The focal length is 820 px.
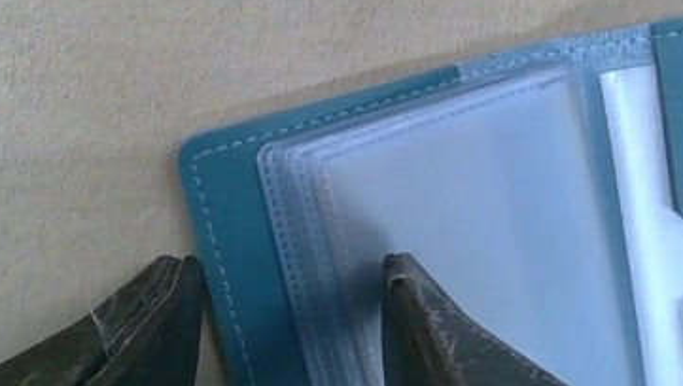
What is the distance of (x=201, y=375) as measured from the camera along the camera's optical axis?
158mm

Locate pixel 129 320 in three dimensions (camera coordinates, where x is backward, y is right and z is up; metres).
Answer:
(-0.107, -0.028, -0.017)

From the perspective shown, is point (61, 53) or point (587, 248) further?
point (587, 248)

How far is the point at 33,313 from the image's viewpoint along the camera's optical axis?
14.6cm

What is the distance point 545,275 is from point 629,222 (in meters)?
0.022

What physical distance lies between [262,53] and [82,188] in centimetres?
4.1

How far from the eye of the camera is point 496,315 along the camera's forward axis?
0.545 ft

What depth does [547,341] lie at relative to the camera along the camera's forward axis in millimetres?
171

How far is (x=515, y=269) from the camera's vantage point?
165mm

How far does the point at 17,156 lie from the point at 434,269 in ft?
0.261

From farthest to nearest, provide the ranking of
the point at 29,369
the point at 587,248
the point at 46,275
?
the point at 587,248 > the point at 46,275 > the point at 29,369

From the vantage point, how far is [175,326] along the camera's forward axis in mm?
122

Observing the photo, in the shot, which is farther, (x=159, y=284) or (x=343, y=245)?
(x=343, y=245)

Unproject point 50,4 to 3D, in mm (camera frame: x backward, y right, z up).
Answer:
(-137, -50, 32)

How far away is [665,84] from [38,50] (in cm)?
12.2

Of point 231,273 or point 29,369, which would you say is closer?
point 29,369

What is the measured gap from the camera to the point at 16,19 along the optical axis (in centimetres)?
13.6

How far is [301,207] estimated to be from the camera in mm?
151

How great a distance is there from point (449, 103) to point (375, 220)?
0.027 metres

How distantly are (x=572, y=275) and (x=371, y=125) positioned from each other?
5.4 cm

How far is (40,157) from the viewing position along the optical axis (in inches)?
5.56

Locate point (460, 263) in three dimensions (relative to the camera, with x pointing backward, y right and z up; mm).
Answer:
(-161, 23, -14)

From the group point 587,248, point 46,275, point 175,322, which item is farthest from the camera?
point 587,248
